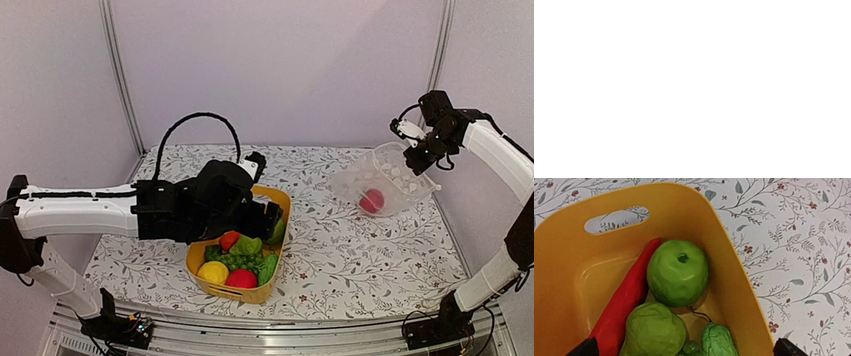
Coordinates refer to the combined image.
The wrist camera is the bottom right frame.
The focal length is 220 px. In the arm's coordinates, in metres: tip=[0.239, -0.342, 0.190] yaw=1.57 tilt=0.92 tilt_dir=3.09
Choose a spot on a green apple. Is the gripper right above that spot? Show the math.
Green apple: at (677, 272)
Going straight down, the gripper lands at: (679, 348)
Error right in the image ~ -0.003 m
Error up in the image ~ 0.080 m
Image right, in the arm's axes = (cos(yaw), sin(yaw)) = (cos(1.57), sin(1.57)) = (0.001, 1.000)
Image up, in the arm's axes = (-sin(yaw), cos(yaw)) = (-1.000, 0.001)
Move = error right * image right + error up * image up = -0.003 * (0.001, 1.000) + 0.080 * (-1.000, 0.001) = (-0.080, -0.003) m
Target = tip + move = (0.239, -0.342) + (-0.080, -0.003) = (0.159, -0.345) m
Distance to move = sqrt((-0.080)**2 + (-0.003)**2) = 0.080 m
Lined up (within 0.02 m)? 0.080 >= 0.02, so no
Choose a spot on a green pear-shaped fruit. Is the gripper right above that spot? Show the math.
Green pear-shaped fruit: at (652, 333)
Going straight down, the gripper lands at: (679, 348)
Error right in the image ~ -0.027 m
Error up in the image ~ 0.015 m
Image right, in the arm's axes = (cos(yaw), sin(yaw)) = (cos(1.57), sin(1.57)) = (0.001, 1.000)
Image up, in the arm's axes = (-sin(yaw), cos(yaw)) = (-1.000, 0.001)
Move = error right * image right + error up * image up = -0.027 * (0.001, 1.000) + 0.015 * (-1.000, 0.001) = (-0.015, -0.027) m
Target = tip + move = (0.239, -0.342) + (-0.015, -0.027) = (0.224, -0.369) m
Distance to move = sqrt((-0.015)**2 + (-0.027)**2) = 0.031 m
Lined up (within 0.02 m)? 0.031 >= 0.02, so no
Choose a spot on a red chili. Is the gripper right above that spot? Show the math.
Red chili: at (625, 300)
Going straight down, the gripper lands at: (679, 348)
Error right in the image ~ -0.065 m
Error up in the image ~ 0.055 m
Image right, in the arm's axes = (cos(yaw), sin(yaw)) = (cos(1.57), sin(1.57)) = (0.001, 1.000)
Image up, in the arm's axes = (-sin(yaw), cos(yaw)) = (-1.000, 0.001)
Move = error right * image right + error up * image up = -0.065 * (0.001, 1.000) + 0.055 * (-1.000, 0.001) = (-0.055, -0.065) m
Target = tip + move = (0.239, -0.342) + (-0.055, -0.065) = (0.184, -0.407) m
Distance to move = sqrt((-0.055)**2 + (-0.065)**2) = 0.085 m
Lined up (within 0.02 m)? 0.085 >= 0.02, so no
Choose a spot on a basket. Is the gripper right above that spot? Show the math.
Basket: at (643, 191)
Going straight down, the gripper lands at: (679, 348)
Error right in the image ~ -0.043 m
Error up in the image ~ 0.159 m
Image right, in the arm's axes = (cos(yaw), sin(yaw)) = (cos(1.57), sin(1.57)) = (0.001, 1.000)
Image up, in the arm's axes = (-sin(yaw), cos(yaw)) = (-1.000, 0.001)
Move = error right * image right + error up * image up = -0.043 * (0.001, 1.000) + 0.159 * (-1.000, 0.001) = (-0.159, -0.043) m
Target = tip + move = (0.239, -0.342) + (-0.159, -0.043) = (0.080, -0.385) m
Distance to move = sqrt((-0.159)**2 + (-0.043)**2) = 0.165 m
Lined up (within 0.02 m)? 0.165 >= 0.02, so no
